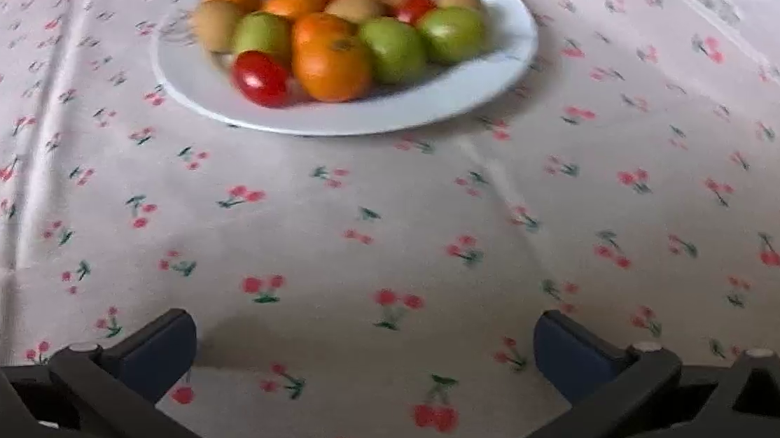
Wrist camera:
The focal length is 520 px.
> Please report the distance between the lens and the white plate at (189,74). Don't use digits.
Twenty-three centimetres.
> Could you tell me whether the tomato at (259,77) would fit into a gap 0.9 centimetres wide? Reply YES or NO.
NO.
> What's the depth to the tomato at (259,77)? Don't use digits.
Twenty-one centimetres.
